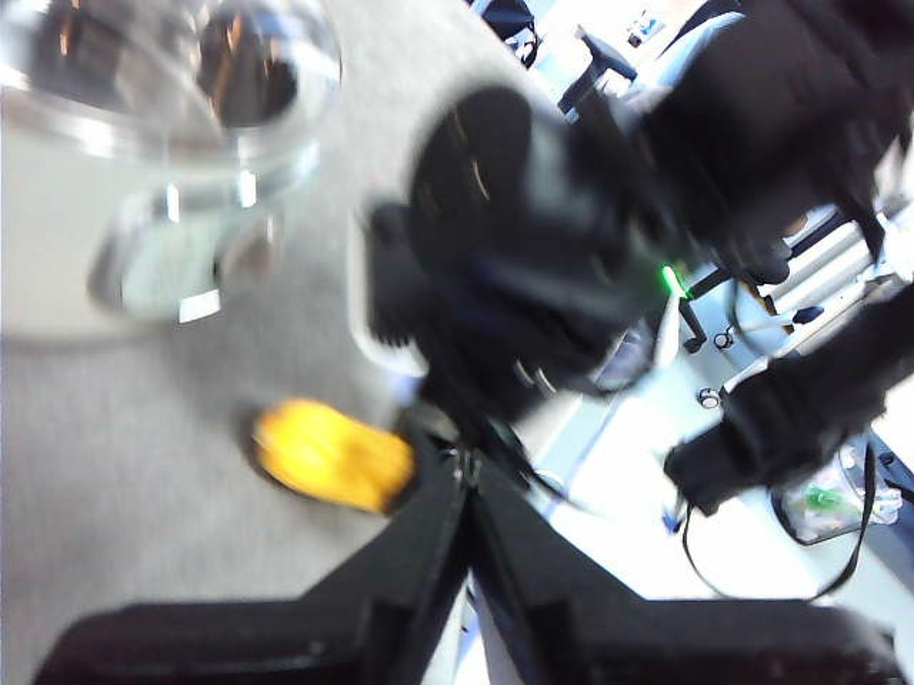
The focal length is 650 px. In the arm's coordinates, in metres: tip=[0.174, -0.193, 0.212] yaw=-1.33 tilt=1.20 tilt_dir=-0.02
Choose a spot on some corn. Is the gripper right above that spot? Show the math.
Corn: pixel (323, 454)
Going straight down, the gripper lands: below the picture
Offset right in the picture ~ 0.028 m
Offset up in the picture ~ 0.118 m
Picture right, in the arm's axes = (cos(yaw), sin(yaw)) = (cos(-1.33), sin(-1.33)) = (0.238, -0.971)
Picture up, in the arm's axes = (-sin(yaw), cos(yaw)) = (0.971, 0.238)
Move = offset right * picture right + offset up * picture up = 0.028 * (0.238, -0.971) + 0.118 * (0.971, 0.238) = (0.121, 0.001) m
Goal = tip + move = (0.174, -0.193) + (0.121, 0.001) = (0.295, -0.192) m
Length of the move = sqrt(0.121**2 + 0.001**2) = 0.121 m
Lined up (within 0.02 m)? 0.121 >= 0.02, so no
